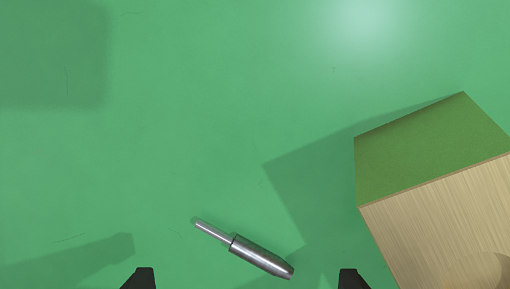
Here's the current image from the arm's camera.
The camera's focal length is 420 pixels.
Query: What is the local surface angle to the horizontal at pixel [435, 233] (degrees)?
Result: 0
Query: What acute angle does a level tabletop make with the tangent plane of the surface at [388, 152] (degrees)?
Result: 90
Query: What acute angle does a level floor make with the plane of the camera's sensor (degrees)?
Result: 24
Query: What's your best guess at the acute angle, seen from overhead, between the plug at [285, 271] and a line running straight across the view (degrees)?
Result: 26
